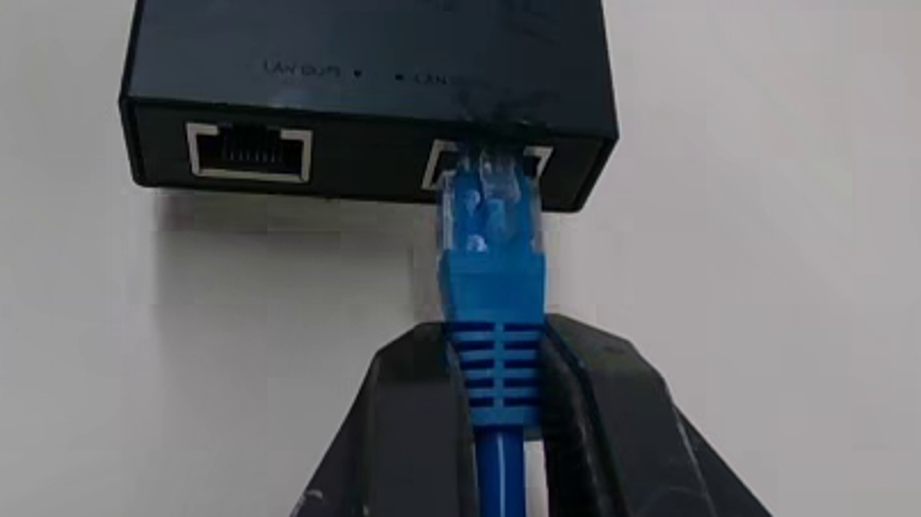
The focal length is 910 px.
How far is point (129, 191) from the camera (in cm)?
12.5
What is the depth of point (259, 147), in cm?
10.1
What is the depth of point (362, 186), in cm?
10.8
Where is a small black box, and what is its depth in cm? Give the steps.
Pixel: (362, 10)
Edge pixels: (134, 2), (604, 32)
Size in pixels = √((604 - 134)² + (32 - 2)²) = 471 px
True size ≈ 5.4 cm
Distance = focal length × true size / size in pixels = 910 × 5.4 / 471 = 10.4 cm
